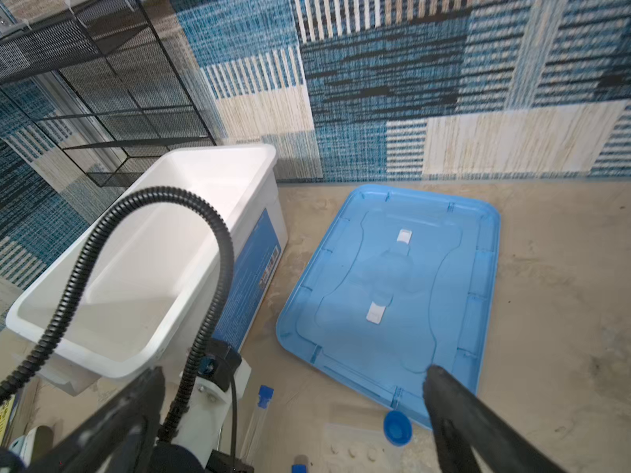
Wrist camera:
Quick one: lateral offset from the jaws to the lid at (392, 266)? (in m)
right 0.153 metres

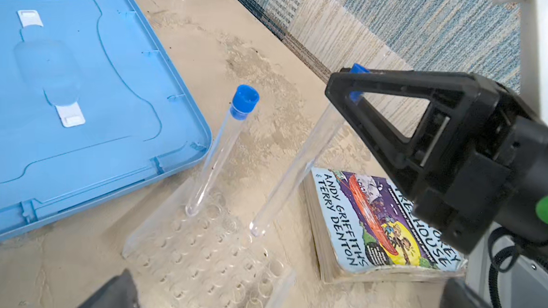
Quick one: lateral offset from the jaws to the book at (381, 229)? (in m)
right 0.118 metres

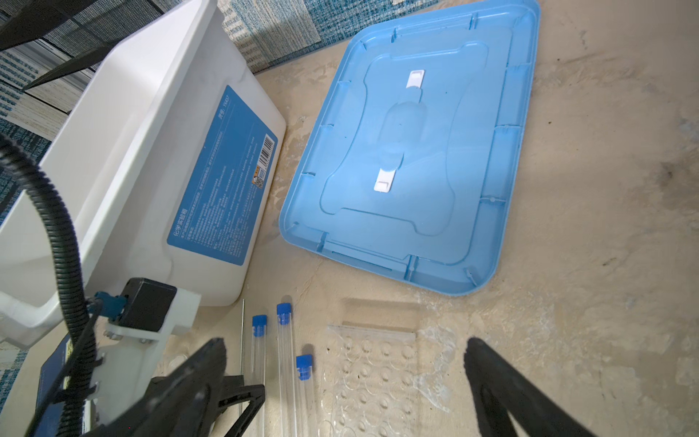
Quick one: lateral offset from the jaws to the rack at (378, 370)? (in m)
right 0.031 metres

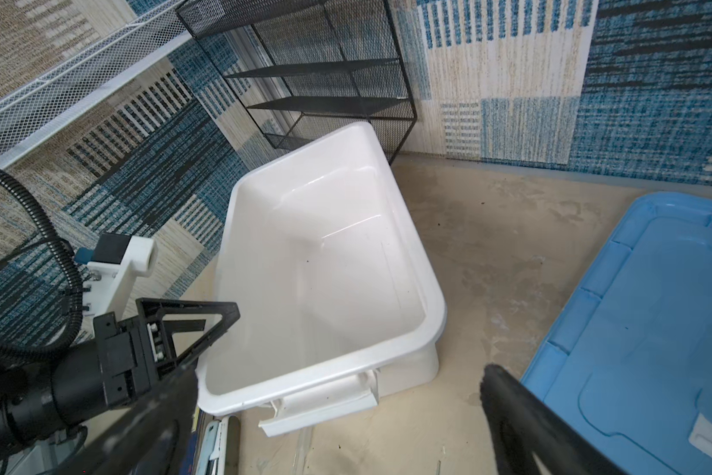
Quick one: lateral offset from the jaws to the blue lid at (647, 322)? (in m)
right 0.321 metres

